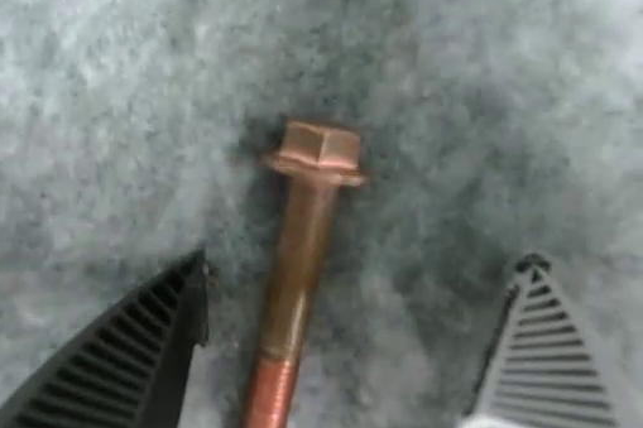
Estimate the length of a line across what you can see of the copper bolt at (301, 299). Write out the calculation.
Physical size ≈ 6.2 cm
Opposite edges: (291, 405), (319, 123)
Size in pixels = sqrt((319 - 291)^2 + (405 - 123)^2) = 283 px
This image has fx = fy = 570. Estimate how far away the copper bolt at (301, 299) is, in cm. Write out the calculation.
Distance = focal length * physical size / size in pixels = 570 * 6.2 / 283 = 12.5 cm
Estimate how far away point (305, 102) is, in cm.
11.7
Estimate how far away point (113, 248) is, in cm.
12.5
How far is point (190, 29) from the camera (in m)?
0.12
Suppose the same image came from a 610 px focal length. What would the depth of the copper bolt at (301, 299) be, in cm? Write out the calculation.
Distance = focal length * physical size / size in pixels = 610 * 6.2 / 283 = 13.4 cm
